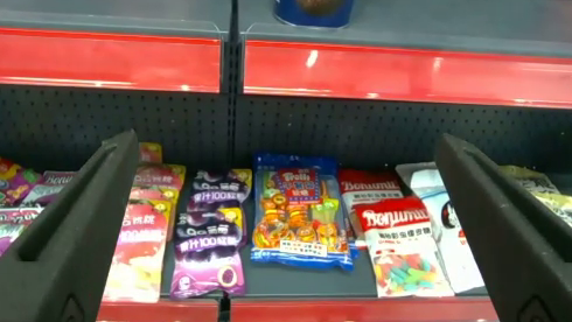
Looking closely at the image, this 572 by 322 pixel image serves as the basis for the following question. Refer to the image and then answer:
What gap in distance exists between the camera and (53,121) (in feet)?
2.15

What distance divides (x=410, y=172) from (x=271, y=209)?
0.29m

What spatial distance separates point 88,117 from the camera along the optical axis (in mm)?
655

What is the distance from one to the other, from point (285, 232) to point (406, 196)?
0.24 m

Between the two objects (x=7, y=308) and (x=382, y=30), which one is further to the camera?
(x=382, y=30)

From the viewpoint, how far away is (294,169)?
715 millimetres

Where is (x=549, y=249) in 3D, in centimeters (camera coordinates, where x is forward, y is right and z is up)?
(8.5, 5.6, -1.9)

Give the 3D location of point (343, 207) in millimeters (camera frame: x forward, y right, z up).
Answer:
(692, 102, -84)

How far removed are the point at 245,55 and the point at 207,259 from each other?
0.39m

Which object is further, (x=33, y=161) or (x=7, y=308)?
(x=33, y=161)

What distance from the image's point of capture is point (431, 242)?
64.3 cm

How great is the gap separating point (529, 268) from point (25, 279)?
103mm

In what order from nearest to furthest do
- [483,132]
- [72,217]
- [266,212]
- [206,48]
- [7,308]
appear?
[7,308]
[72,217]
[206,48]
[266,212]
[483,132]

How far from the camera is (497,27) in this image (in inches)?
13.41

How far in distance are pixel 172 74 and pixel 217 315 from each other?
16.13 inches

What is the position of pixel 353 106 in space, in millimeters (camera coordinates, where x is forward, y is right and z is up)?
(702, 120, 98)

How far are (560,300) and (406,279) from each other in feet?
1.89

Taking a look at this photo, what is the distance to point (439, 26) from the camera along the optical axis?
32.5 centimetres

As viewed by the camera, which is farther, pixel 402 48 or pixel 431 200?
pixel 431 200

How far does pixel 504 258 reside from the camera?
0.310 ft

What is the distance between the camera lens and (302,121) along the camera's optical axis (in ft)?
2.33

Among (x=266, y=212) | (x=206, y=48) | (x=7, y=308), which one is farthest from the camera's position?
(x=266, y=212)

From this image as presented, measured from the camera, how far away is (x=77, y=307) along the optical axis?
0.08 metres
